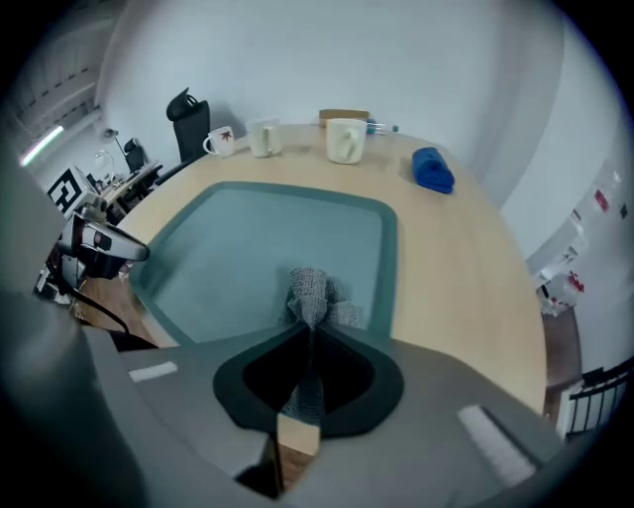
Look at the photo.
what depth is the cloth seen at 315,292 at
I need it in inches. Approx. 4.5 inches.
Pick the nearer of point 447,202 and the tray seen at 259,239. The tray seen at 259,239.
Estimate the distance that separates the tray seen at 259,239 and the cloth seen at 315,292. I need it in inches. Approx. 4.0 inches.
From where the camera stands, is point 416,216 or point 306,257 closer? Point 306,257.
